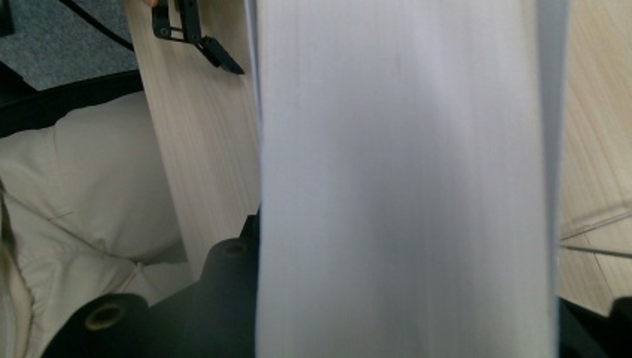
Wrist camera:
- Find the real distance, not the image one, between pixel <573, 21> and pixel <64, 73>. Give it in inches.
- 50 in
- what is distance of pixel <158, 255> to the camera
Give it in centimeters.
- 41 cm
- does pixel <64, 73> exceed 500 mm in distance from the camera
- yes
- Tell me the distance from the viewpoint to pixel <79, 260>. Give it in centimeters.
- 33 cm
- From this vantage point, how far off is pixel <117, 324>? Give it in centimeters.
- 6 cm
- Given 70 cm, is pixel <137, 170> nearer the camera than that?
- yes
